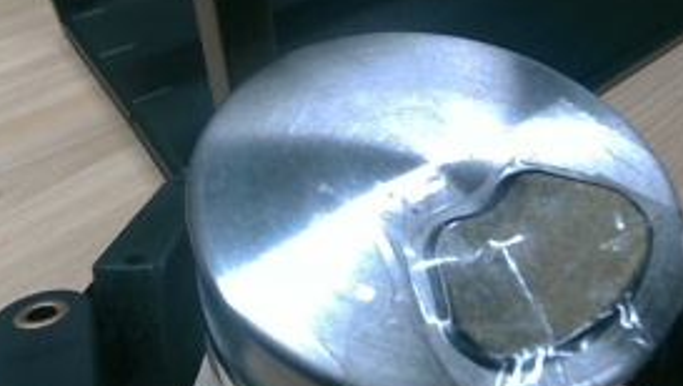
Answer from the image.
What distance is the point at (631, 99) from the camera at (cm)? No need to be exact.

About 22 centimeters

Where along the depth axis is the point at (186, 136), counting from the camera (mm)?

About 192 millimeters

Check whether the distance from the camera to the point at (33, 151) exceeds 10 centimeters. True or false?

True

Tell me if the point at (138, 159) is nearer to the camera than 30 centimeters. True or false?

True

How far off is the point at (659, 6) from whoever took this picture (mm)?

About 250 millimeters

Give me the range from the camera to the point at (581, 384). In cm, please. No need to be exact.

About 6 centimeters

